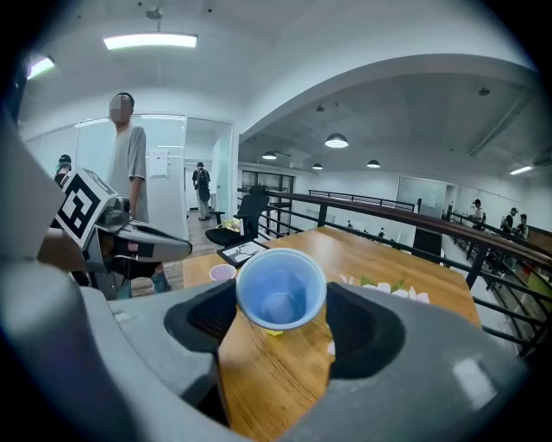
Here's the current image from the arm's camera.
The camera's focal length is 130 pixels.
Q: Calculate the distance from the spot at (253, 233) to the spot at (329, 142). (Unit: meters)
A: 2.601 m
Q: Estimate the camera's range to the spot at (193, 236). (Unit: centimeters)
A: 258.6 cm
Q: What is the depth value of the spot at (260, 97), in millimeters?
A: 1797 mm
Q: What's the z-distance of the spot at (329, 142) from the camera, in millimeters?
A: 2624 mm
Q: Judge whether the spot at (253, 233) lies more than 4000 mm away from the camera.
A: No
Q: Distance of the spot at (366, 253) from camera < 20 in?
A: No
